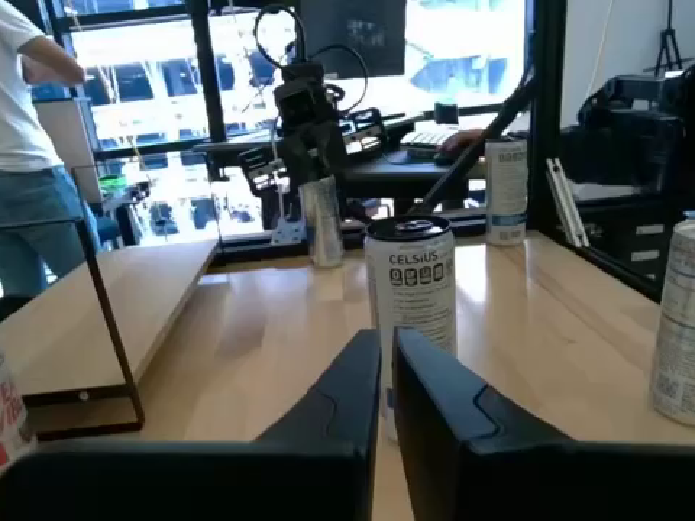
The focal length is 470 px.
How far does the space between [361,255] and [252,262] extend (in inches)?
6.76

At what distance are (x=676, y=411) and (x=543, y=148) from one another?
0.481m

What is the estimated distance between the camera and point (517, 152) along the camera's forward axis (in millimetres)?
662

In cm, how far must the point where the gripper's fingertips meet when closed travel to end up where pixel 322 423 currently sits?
4.8

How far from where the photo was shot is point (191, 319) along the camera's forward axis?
1.848 ft

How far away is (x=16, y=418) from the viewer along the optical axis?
0.311 meters

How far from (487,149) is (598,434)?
45.1 cm

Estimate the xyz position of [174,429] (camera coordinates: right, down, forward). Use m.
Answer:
(-0.139, 0.136, 0.370)

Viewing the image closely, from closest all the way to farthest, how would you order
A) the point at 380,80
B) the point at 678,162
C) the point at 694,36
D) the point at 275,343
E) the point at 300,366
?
the point at 300,366
the point at 275,343
the point at 678,162
the point at 380,80
the point at 694,36

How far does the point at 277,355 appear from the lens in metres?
0.465

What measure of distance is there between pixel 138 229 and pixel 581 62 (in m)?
2.809

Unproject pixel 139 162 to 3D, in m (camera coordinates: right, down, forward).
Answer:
(-1.387, -0.652, 3.083)

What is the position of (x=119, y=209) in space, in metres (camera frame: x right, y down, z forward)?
(-1.066, -0.240, 2.153)

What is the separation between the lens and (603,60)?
2.979 meters

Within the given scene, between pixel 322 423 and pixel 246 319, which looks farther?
pixel 246 319

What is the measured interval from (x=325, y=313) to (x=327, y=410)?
482mm

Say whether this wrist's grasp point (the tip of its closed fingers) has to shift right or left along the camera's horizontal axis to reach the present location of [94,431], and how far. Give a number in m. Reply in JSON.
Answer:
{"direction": "left", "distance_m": 0.213}

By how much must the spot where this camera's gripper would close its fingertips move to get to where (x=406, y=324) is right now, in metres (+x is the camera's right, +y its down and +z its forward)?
(0.029, 0.019, 0.180)

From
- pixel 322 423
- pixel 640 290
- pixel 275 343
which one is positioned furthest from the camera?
pixel 640 290

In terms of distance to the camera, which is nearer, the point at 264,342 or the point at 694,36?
the point at 264,342

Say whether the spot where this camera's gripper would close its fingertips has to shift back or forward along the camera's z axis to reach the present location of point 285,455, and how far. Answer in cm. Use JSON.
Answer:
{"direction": "back", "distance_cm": 7.5}

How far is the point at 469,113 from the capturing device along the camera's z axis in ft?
11.340

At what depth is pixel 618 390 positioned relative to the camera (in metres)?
0.371

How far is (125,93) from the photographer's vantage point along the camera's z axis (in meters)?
3.018

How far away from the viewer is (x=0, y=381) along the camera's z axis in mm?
297

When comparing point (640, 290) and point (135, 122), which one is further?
point (135, 122)

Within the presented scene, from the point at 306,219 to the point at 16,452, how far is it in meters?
0.435
